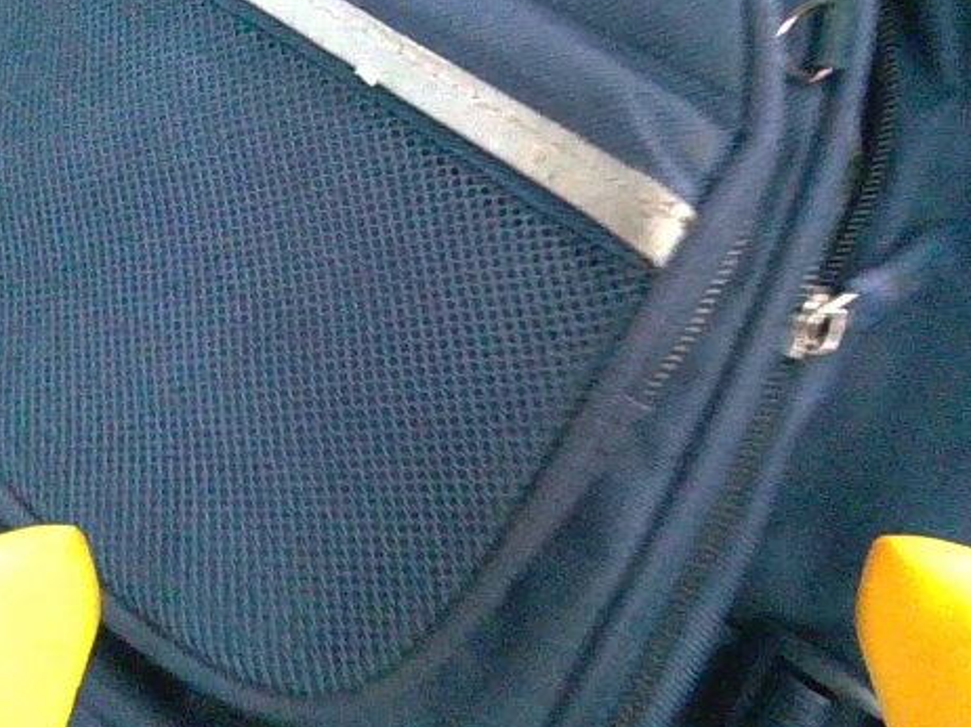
the backpack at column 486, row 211 distance along gripper axis: 0.050 m
the backpack up/down from approach axis (gripper frame): up: 0.025 m
